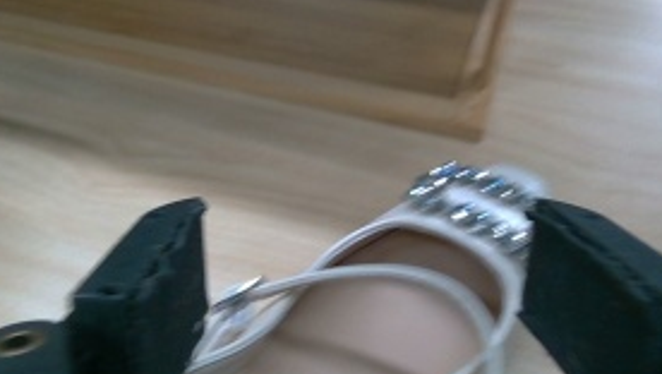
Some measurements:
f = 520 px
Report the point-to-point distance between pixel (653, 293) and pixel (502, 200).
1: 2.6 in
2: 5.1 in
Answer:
2
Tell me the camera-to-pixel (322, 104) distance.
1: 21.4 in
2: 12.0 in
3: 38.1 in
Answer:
2
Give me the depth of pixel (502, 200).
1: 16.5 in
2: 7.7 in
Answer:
2
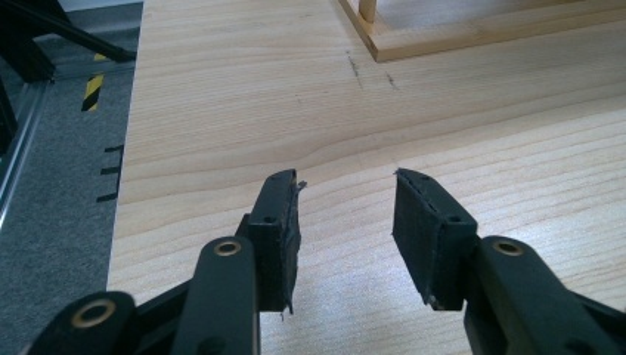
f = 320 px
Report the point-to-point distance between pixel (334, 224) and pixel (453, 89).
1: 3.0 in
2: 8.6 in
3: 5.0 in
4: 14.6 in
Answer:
3
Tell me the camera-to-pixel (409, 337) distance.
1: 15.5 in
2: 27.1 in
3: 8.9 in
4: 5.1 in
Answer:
4
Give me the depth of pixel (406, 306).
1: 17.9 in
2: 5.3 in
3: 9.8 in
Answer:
2
